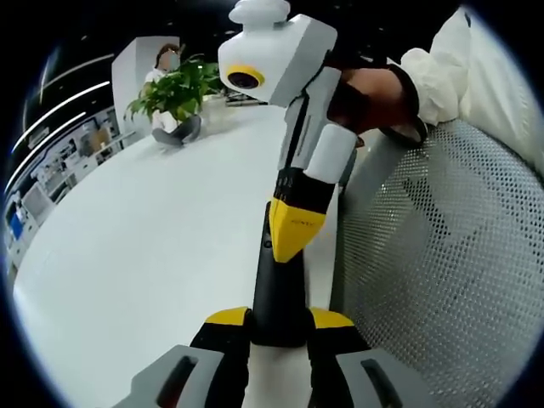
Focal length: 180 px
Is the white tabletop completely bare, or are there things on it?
It isn't completely bare, as a plant stands towards its far end.
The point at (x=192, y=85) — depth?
16.3 inches.
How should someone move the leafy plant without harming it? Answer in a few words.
Lift it by its pot, not its leaves.
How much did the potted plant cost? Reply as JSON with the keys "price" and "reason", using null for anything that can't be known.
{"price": null, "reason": "The photo doesn't show what the plant cost."}
